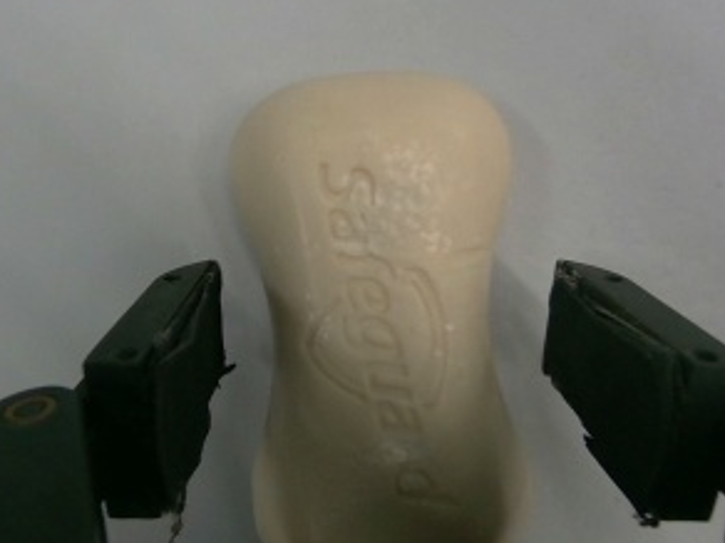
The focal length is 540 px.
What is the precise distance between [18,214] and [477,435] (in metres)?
0.11

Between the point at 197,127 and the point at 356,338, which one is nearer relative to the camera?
the point at 356,338

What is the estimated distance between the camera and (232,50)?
0.12 metres

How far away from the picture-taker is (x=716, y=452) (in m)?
0.07

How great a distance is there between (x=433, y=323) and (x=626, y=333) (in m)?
0.03

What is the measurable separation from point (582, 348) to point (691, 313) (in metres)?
0.05

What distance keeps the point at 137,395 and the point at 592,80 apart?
111mm

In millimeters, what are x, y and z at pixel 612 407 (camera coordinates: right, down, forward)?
(35, 19, 78)

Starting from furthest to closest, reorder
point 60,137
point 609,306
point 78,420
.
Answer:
point 60,137 > point 609,306 > point 78,420

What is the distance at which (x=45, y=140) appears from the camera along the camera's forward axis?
0.12 metres

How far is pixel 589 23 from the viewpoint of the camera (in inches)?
4.71

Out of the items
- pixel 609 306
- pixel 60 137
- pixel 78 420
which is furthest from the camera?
pixel 60 137

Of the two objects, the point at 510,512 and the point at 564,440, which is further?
the point at 564,440

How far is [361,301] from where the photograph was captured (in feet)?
0.28

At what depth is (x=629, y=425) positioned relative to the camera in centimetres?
7.4

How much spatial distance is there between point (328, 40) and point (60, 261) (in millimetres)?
77

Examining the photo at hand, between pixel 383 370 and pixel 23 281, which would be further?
pixel 23 281

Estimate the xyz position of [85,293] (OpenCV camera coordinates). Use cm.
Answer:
(-6.2, 0.5, 11.7)

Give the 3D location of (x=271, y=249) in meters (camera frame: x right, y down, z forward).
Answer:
(-0.015, -0.004, 0.091)

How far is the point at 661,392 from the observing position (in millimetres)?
68

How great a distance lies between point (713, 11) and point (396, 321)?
0.10 meters

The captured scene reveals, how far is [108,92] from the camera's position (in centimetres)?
11.6

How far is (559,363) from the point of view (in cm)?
9.2
